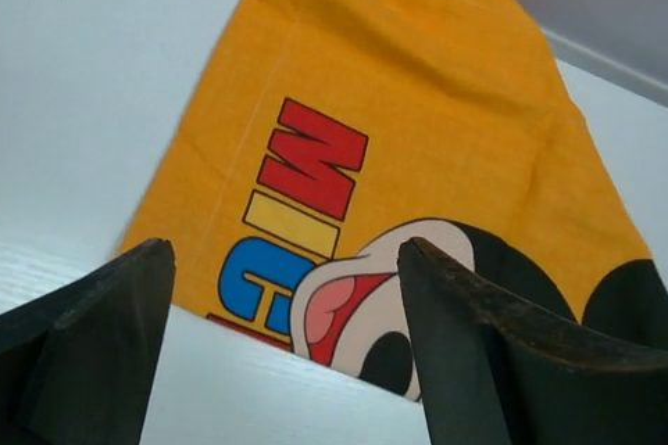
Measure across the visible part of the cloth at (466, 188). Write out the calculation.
True size ≈ 42.2 cm
Edges: (205, 72), (657, 274)
Apparent size = √((657 − 205)² + (274 − 72)²) = 495 px
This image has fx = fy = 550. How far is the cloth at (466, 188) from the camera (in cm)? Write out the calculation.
Distance from the camera = focal length × true size / apparent size = 550 × 42.2 / 495 = 46.9 cm
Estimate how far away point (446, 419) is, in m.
0.10
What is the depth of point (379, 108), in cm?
45.1
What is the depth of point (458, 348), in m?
0.09
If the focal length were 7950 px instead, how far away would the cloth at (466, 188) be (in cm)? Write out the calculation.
Distance from the camera = focal length × true size / apparent size = 7950 × 42.2 / 495 = 677.8 cm
